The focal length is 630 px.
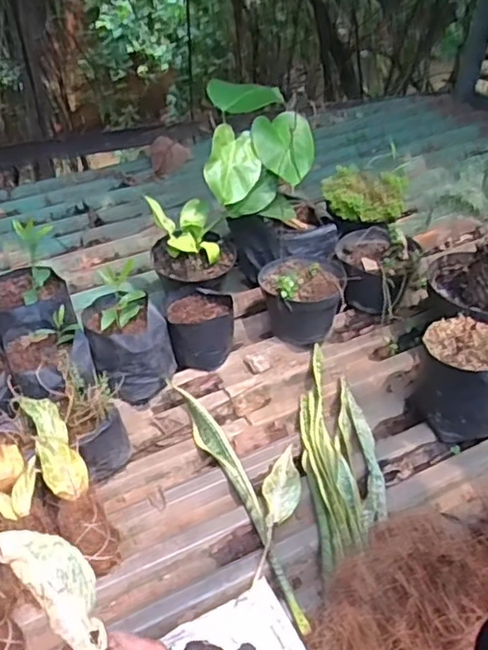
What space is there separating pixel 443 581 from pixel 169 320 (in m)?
0.660

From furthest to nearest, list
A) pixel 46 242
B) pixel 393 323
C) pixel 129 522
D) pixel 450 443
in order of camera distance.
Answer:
pixel 46 242 → pixel 393 323 → pixel 450 443 → pixel 129 522

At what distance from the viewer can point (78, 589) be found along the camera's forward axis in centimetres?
41.0

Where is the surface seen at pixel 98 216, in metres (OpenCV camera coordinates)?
(-0.385, -0.287, 1.665)

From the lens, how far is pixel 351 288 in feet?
4.313

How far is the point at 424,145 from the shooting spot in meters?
2.018

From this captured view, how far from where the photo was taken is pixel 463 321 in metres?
1.081

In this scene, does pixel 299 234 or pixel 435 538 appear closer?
pixel 435 538

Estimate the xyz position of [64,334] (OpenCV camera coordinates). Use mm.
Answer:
(-319, 16, 1107)

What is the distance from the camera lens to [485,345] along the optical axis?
105.9 centimetres

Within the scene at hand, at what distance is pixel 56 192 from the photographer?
5.698ft

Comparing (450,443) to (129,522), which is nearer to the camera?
(129,522)

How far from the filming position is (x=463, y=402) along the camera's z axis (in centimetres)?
103.1

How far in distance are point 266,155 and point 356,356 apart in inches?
16.92

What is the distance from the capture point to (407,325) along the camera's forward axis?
1.230m

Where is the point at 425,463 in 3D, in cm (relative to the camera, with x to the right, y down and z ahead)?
(30.1, 23.1, 105.6)

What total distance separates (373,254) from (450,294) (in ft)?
0.692

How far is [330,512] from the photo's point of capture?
37.31 inches

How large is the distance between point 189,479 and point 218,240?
53.2 cm

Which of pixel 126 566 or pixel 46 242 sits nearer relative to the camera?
pixel 126 566

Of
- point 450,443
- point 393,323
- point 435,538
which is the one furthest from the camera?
point 393,323

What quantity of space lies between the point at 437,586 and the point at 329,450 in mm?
312

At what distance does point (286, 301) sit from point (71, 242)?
2.151 feet
